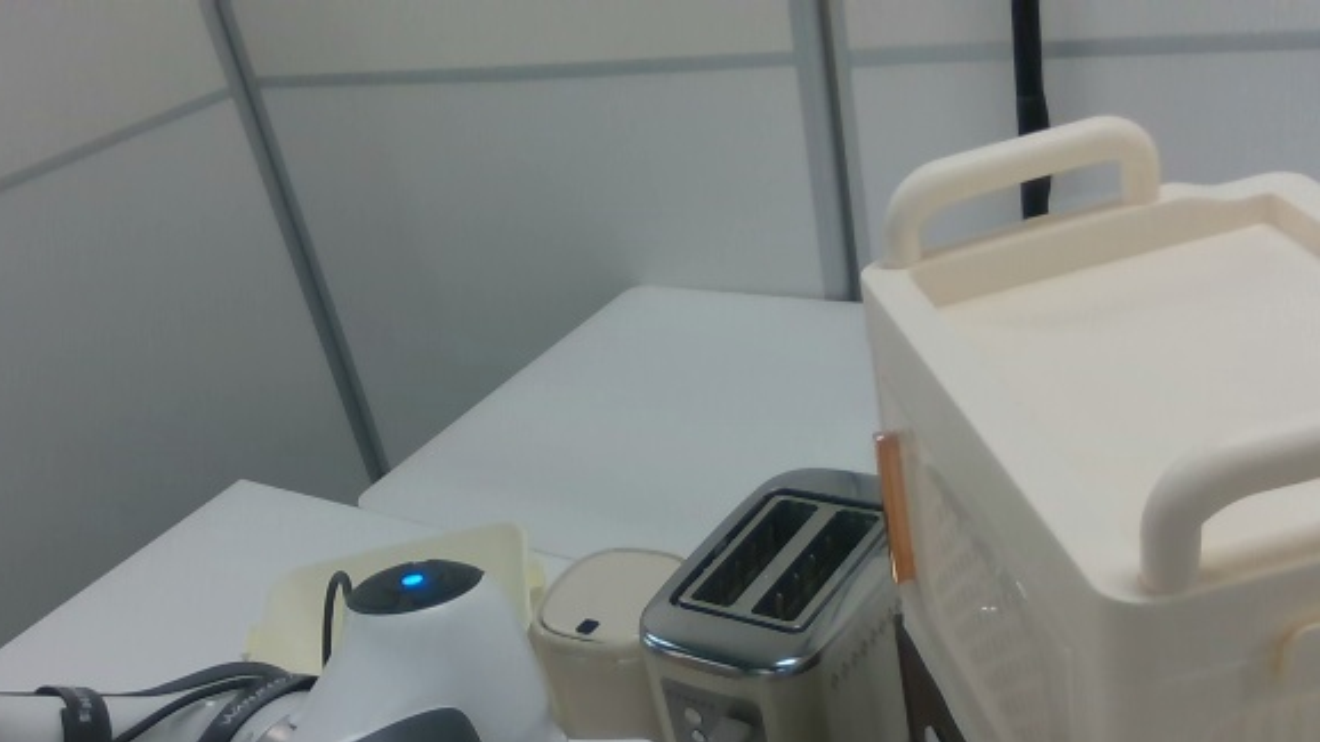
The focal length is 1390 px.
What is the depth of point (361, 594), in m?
0.682
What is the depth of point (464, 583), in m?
0.678
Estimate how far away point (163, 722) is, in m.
0.695
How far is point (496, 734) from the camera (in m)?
0.689
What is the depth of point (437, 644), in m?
0.663
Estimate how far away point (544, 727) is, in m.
0.720
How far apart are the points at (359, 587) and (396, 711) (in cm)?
7.3
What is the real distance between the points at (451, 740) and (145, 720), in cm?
15.7
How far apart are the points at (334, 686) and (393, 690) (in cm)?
2.9
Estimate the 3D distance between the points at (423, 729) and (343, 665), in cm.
4.9
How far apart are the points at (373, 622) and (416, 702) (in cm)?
4.3
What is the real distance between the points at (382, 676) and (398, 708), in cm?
1.7
